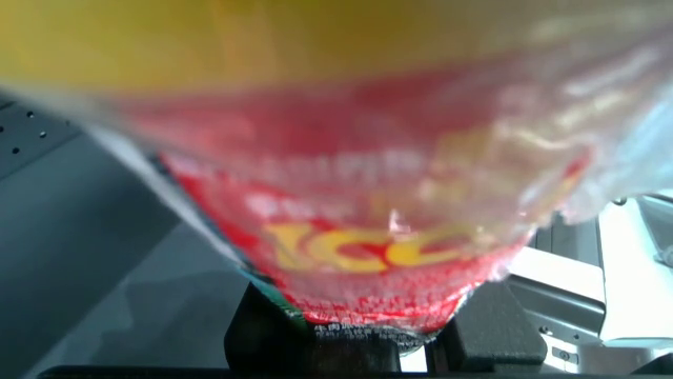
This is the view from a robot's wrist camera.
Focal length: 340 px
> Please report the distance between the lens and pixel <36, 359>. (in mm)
186 mm.
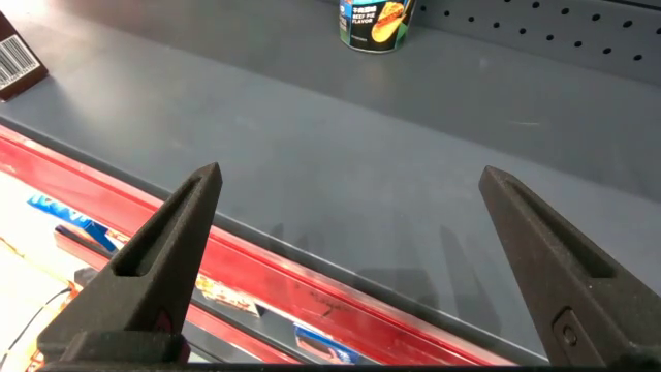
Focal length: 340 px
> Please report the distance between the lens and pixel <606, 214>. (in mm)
256 mm.
